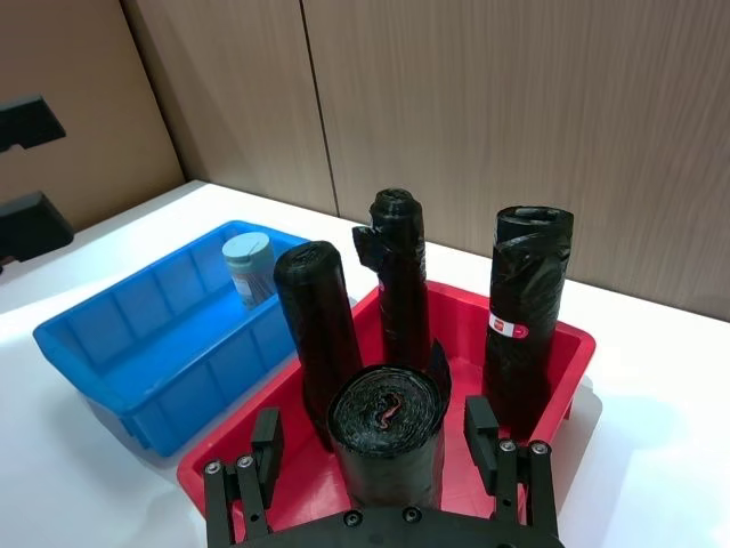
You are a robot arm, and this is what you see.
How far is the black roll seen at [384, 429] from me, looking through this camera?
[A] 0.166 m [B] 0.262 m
A
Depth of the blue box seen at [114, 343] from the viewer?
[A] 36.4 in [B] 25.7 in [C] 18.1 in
C
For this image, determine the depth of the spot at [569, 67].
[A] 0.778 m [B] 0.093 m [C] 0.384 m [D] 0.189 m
C
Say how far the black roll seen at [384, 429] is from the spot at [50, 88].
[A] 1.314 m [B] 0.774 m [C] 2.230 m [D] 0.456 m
B
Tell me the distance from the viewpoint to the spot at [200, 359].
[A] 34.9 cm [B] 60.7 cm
A
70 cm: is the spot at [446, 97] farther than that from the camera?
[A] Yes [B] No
B
